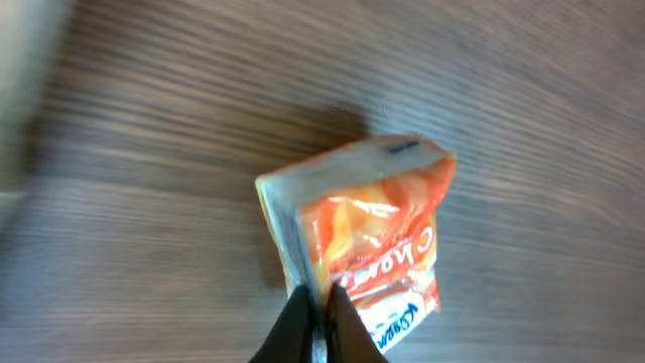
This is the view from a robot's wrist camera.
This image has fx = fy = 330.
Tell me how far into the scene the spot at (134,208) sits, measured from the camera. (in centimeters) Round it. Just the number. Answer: 10
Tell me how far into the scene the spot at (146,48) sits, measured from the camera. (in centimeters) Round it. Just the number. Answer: 8
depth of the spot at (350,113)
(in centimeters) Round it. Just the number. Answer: 11
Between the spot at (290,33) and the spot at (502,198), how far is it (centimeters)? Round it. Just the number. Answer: 12
